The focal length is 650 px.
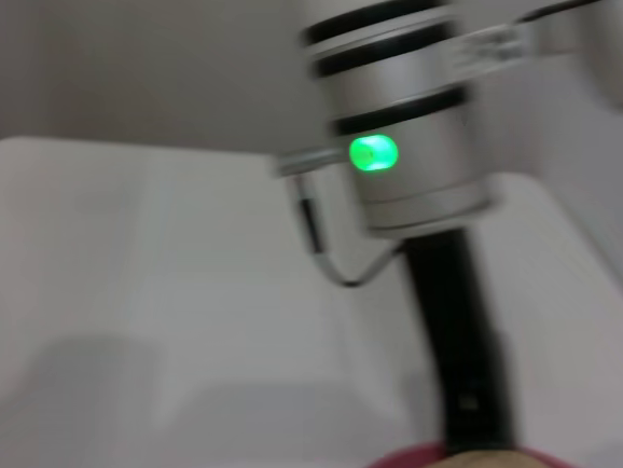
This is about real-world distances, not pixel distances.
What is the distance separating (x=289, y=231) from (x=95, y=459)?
0.274m

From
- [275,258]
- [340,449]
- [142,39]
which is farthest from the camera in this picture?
[142,39]

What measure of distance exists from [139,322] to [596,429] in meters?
0.339

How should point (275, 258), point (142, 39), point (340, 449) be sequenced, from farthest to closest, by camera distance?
1. point (142, 39)
2. point (275, 258)
3. point (340, 449)

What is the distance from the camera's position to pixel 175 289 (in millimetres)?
532

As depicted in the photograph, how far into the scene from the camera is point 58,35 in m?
0.754

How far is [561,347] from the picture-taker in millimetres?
518

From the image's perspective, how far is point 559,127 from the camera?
69.1cm

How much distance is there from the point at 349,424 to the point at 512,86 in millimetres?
507

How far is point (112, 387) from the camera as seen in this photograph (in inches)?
17.63

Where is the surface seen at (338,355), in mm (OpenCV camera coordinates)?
(21, 91, 490)

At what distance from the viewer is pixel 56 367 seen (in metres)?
0.457

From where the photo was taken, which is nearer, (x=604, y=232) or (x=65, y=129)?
(x=604, y=232)

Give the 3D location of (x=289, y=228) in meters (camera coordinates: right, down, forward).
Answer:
(-0.021, -0.006, 0.616)

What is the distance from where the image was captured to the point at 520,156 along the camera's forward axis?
769mm

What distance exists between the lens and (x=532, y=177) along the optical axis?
746 millimetres

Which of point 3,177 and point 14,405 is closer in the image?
point 14,405

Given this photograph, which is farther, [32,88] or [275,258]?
[32,88]

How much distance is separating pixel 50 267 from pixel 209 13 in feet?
1.151

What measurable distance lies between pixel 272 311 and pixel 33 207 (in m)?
0.244

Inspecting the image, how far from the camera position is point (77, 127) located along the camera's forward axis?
0.825m

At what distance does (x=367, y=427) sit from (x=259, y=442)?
0.073 metres

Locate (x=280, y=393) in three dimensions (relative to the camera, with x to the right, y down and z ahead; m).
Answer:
(-0.021, 0.111, 0.458)
